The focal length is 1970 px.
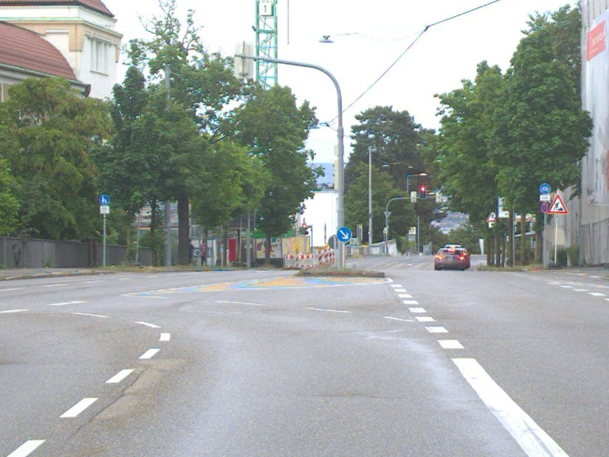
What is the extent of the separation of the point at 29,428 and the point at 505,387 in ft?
16.3

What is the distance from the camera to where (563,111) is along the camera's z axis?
75.9 m

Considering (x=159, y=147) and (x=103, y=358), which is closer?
(x=103, y=358)

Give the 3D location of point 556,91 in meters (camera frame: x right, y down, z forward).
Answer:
(9.71, -5.24, 75.49)

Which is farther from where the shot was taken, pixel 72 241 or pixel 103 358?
pixel 72 241

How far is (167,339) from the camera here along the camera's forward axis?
2352cm

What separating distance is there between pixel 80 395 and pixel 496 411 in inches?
140

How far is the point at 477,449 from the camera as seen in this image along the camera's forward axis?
41.8ft

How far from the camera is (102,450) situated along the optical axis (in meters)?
12.6

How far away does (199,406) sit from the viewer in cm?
1549

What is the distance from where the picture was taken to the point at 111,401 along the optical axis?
52.7 ft

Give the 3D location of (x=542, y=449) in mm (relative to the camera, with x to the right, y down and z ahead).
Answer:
(1551, 1432, 12779)

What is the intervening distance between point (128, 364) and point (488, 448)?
7528 millimetres

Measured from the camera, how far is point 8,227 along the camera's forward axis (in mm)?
65763

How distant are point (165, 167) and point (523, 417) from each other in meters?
64.4

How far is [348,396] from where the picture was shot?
16419mm

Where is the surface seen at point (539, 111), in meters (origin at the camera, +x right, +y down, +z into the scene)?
(9.02, -4.48, 75.34)

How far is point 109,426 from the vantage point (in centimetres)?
1403

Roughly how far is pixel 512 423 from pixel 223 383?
4.26 meters

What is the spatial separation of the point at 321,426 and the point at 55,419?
1983 mm
